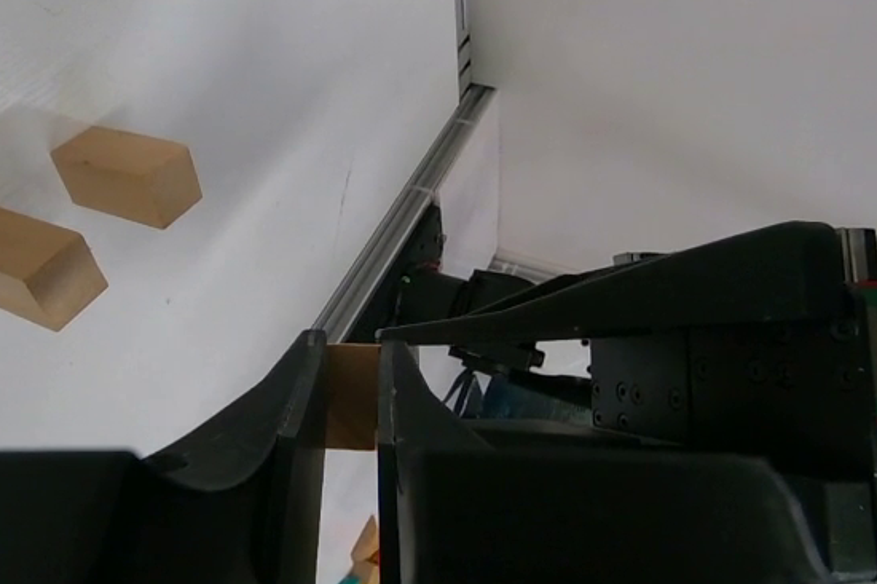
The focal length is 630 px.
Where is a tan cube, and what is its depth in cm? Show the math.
Pixel: (128, 176)
Endpoints: (53, 153), (201, 195)
Apparent size = sqrt((201 - 53)**2 + (195 - 153)**2) = 154 px
Actual size ~ 5.8 cm
Distance = focal length * actual size / apparent size = 630 * 5.8 / 154 = 23.7 cm
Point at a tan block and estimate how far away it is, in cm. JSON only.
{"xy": [29, 265], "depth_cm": 19.4}
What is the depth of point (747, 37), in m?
0.56
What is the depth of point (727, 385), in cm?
16.1
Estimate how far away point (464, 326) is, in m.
0.18
